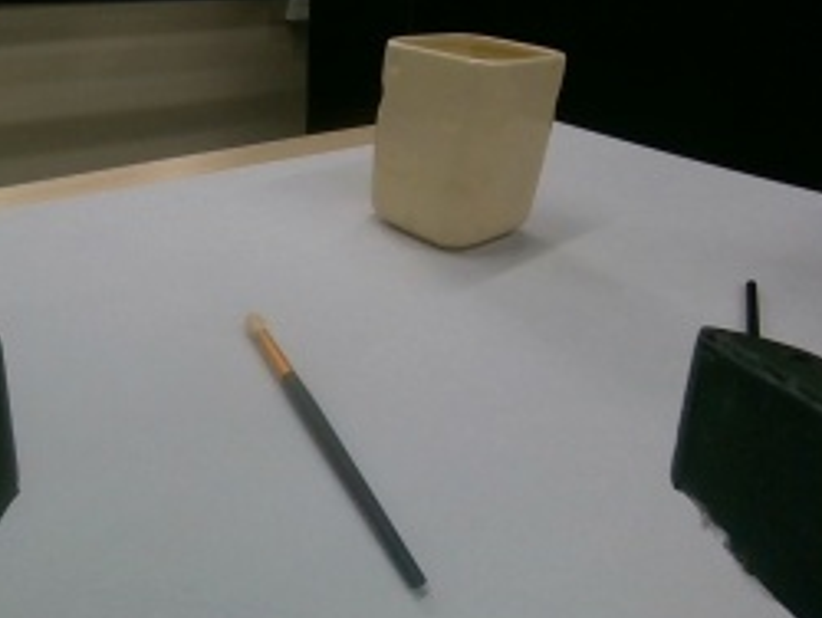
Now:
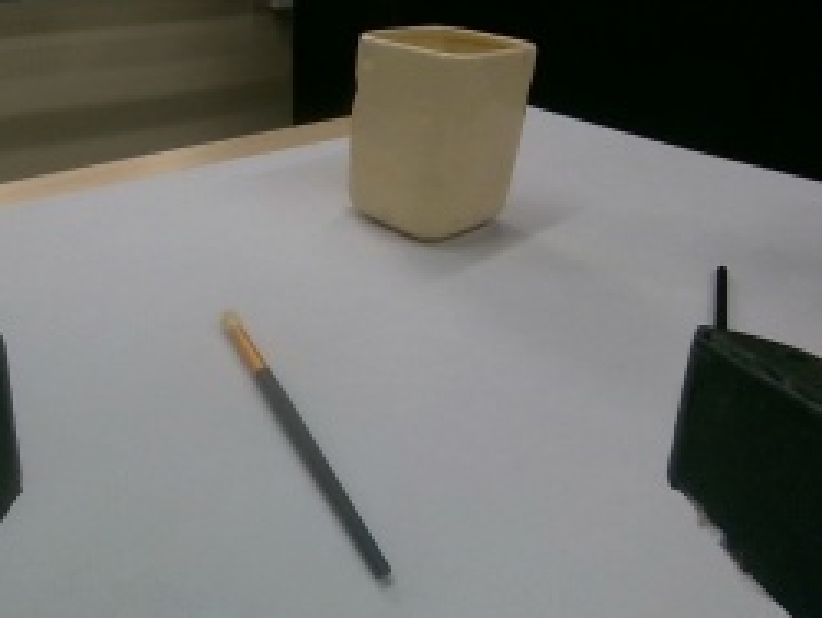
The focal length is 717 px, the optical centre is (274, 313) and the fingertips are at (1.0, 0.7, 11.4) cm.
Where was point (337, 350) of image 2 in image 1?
[363, 355]
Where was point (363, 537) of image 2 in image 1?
[395, 544]
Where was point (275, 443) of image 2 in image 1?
[301, 448]
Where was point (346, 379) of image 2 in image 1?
[374, 385]
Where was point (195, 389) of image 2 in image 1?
[219, 392]
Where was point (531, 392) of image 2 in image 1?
[559, 402]
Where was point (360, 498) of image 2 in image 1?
[390, 505]
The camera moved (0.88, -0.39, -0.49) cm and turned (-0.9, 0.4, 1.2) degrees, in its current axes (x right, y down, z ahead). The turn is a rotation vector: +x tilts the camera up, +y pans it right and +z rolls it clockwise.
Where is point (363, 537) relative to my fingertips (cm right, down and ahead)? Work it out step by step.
Same point in image 1: (395, 544)
Lens distortion: small
With the camera's turn undone = (395, 544) rotated by (0.9, -0.4, -1.2) degrees = (394, 529)
Parallax in x = 394 − 363 = 31 px
Pixels from centre = 394 − 274 = 120 px
Depth = (focal length × move right − pixels from centre × move ahead) ÷ parallax = (717 × 0.88 − 120 × (-0.49)) ÷ 31 = (630.96 − (-58.8)) ÷ 31 = 689.76 ÷ 31 = 22.3 cm
Right of the camera = (x − centre x) × depth ÷ focal length = (363 − 274) × 22.3 ÷ 717 = 2.8 cm
Down from the camera = (y − centre y) × depth ÷ focal length = (537 − 313) × 22.3 ÷ 717 = 7.0 cm
From the fingertips = (right, down, depth) − fingertips = (2.8, 7.0, 22.3) − (1.0, 0.7, 11.4) = (1.8, 6.3, 10.9) cm
Would closing now pinch that exact spot? no
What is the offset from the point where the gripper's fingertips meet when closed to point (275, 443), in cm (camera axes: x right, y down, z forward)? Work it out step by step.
Same point in image 1: (301, 448)
Lens distortion: small
With the camera's turn undone = (301, 448) rotated by (0.9, -0.4, -1.2) degrees = (299, 436)
Parallax in x = 299 − 275 = 24 px
Pixels from centre = 299 − 274 = 25 px
Depth = (focal length × move right − pixels from centre × move ahead) ÷ parallax = (717 × 0.88 − 25 × (-0.49)) ÷ 24 = (630.96 − (-12.25)) ÷ 24 = 643.21 ÷ 24 = 26.8 cm
Right of the camera = (x − centre x) × depth ÷ focal length = (275 − 274) × 26.8 ÷ 717 = 0.0 cm
Down from the camera = (y − centre y) × depth ÷ focal length = (443 − 313) × 26.8 ÷ 717 = 4.9 cm
From the fingertips = (right, down, depth) − fingertips = (0.0, 4.9, 26.8) − (1.0, 0.7, 11.4) = (-1.0, 4.2, 15.4) cm
Would closing now pinch that exact spot? no
